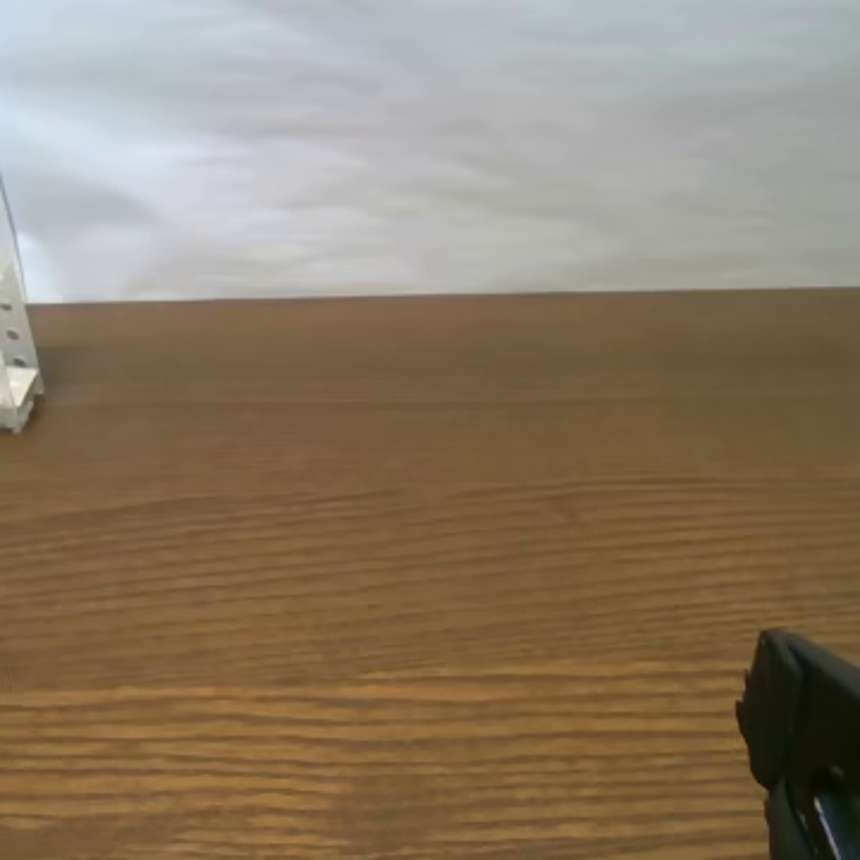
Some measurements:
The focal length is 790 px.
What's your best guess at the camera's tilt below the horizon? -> 32°
